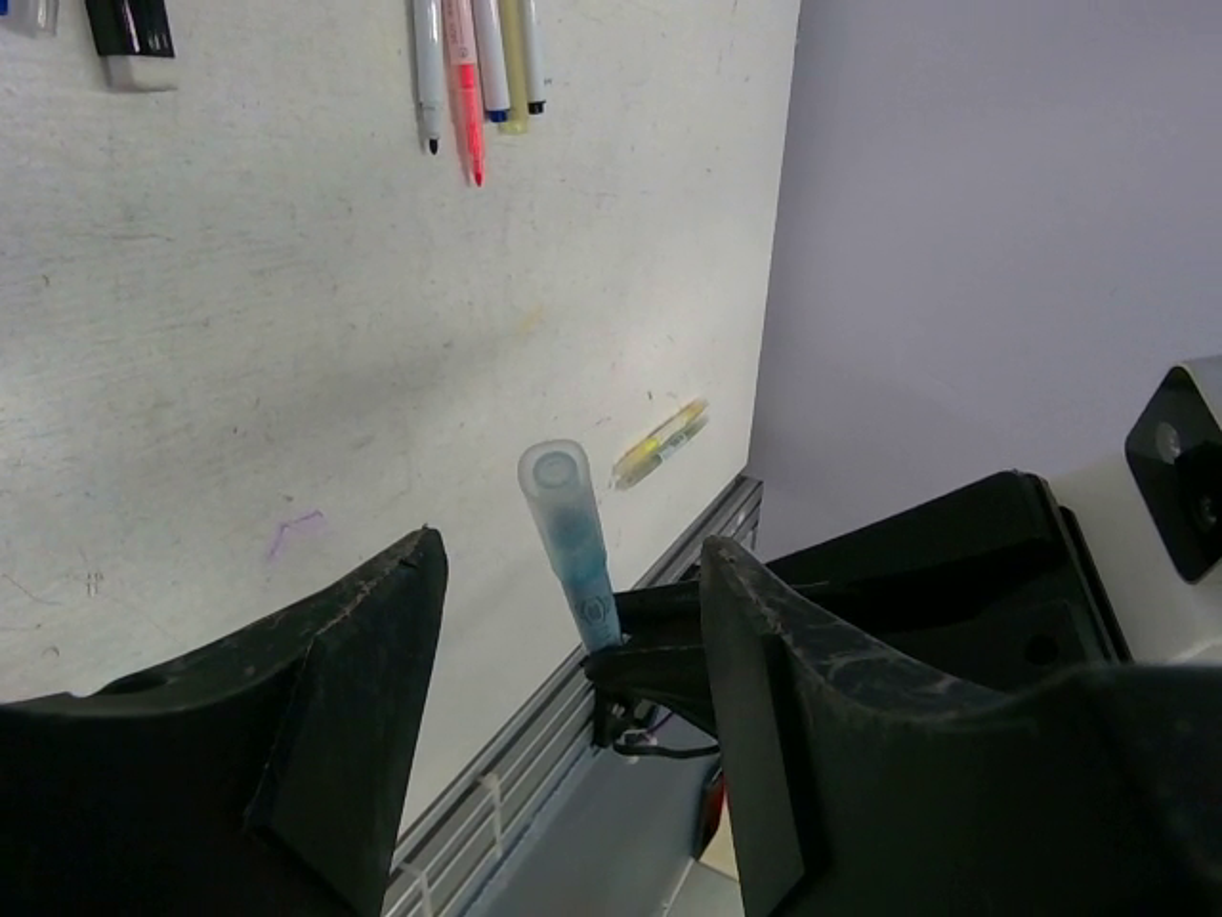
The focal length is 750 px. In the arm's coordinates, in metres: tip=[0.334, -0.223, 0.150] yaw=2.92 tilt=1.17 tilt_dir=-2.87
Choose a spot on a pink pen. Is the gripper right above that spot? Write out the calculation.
Pink pen: at (464, 42)
Where the gripper would land: (569, 550)
Gap right in the picture ≈ 0.147 m (measured in the arm's xy plane; from this camera angle, the point appears left of the landing spot)
Gap up in the picture ≈ 0.104 m
Picture right, in the arm's axes = (cos(yaw), sin(yaw)) = (cos(2.92), sin(2.92)) = (-0.976, 0.220)
Picture up, in the arm's axes = (-sin(yaw), cos(yaw)) = (-0.220, -0.976)
Move = gap right × picture right + gap up × picture up = 0.147 × (-0.976, 0.220) + 0.104 × (-0.220, -0.976) = (-0.166, -0.069) m
Target = tip + move = (0.334, -0.223) + (-0.166, -0.069) = (0.168, -0.292) m
Distance to move = √((-0.166)² + (-0.069)²) = 0.180 m
Lined up (within 0.02 m)? 0.180 ≥ 0.02, so no
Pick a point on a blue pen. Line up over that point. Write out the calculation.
Blue pen: at (554, 469)
Where the gripper would land: (569, 550)
Gap right in the picture ≈ -0.008 m
Gap up in the picture ≈ 0.022 m
Picture right, in the arm's axes = (cos(yaw), sin(yaw)) = (cos(2.92), sin(2.92)) = (-0.976, 0.220)
Picture up, in the arm's axes = (-sin(yaw), cos(yaw)) = (-0.220, -0.976)
Move = gap right × picture right + gap up × picture up = -0.008 × (-0.976, 0.220) + 0.022 × (-0.220, -0.976) = (0.003, -0.023) m
Target = tip + move = (0.334, -0.223) + (0.003, -0.023) = (0.337, -0.246) m
Distance to move = √(0.003² + (-0.023)²) = 0.023 m
Lined up before the move (within 0.02 m)? 0.023 ≥ 0.02, so no
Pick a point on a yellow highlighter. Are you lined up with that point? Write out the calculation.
Yellow highlighter: at (638, 463)
Where the gripper would land: (569, 550)
Gap right in the picture ≈ 0.330 m
Gap up in the picture ≈ -0.143 m (measured in the arm's xy plane; from this camera angle, the point appears above the landing spot)
Picture right, in the arm's axes = (cos(yaw), sin(yaw)) = (cos(2.92), sin(2.92)) = (-0.976, 0.220)
Picture up, in the arm's axes = (-sin(yaw), cos(yaw)) = (-0.220, -0.976)
Move = gap right × picture right + gap up × picture up = 0.330 × (-0.976, 0.220) + (-0.143) × (-0.220, -0.976) = (-0.291, 0.212) m
Target = tip + move = (0.334, -0.223) + (-0.291, 0.212) = (0.043, -0.011) m
Distance to move = √((-0.291)² + 0.212²) = 0.360 m
Lined up (within 0.02 m)? 0.360 ≥ 0.02, so no
